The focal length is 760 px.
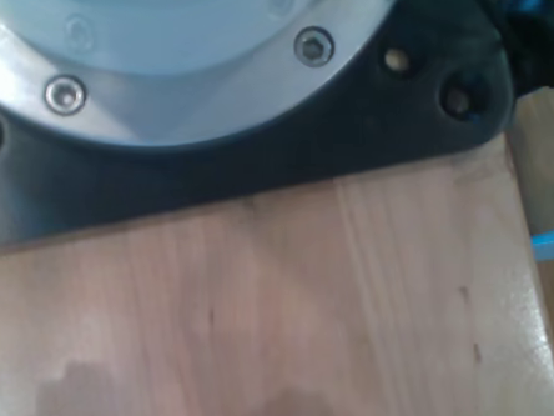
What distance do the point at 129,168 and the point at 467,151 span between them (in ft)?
0.26

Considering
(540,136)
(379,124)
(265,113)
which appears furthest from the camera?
(540,136)

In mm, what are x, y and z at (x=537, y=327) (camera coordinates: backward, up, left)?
(-181, -28, -61)

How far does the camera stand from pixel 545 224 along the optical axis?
1.03m

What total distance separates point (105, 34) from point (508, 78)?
0.11 meters

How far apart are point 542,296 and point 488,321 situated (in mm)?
15

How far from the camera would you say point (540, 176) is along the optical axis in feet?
3.38

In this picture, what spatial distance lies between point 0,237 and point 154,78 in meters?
0.06

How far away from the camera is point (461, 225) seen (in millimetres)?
182

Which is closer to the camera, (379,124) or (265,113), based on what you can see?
(265,113)

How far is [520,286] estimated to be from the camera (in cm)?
18.2

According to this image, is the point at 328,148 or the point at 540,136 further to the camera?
the point at 540,136

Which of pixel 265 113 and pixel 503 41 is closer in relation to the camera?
pixel 265 113

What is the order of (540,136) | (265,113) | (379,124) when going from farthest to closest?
(540,136) > (379,124) > (265,113)

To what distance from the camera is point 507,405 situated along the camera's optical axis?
0.18 meters

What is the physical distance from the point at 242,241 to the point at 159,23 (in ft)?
0.25

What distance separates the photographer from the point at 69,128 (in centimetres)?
15.6

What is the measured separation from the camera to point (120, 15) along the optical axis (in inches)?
4.25

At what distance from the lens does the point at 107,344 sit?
0.562 feet

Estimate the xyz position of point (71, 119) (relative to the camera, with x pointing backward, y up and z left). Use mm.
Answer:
(-156, 18, 42)

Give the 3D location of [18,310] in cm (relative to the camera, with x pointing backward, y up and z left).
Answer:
(-17.0, -2.3, 5.9)

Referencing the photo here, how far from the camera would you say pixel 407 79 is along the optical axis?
164mm

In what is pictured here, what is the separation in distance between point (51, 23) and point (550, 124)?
1006 mm
